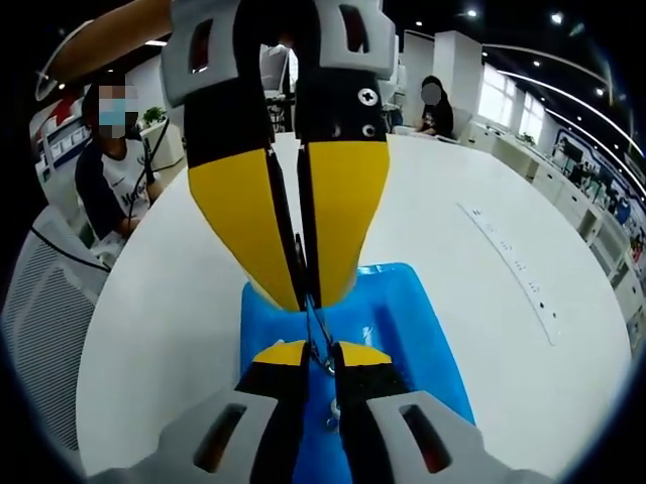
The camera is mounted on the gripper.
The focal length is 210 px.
Question: Compute the depth of pixel (166, 280) in camera coordinates. (in mm)
Answer: 193

Question: which is nearer, pixel (396, 107) or pixel (189, 338)
Answer: pixel (189, 338)

Question: distance from camera to pixel (480, 173) in mm?
Answer: 466

Question: ok so pixel (444, 85) and pixel (496, 172), which one is further away from the camera in this shot
Answer: pixel (444, 85)

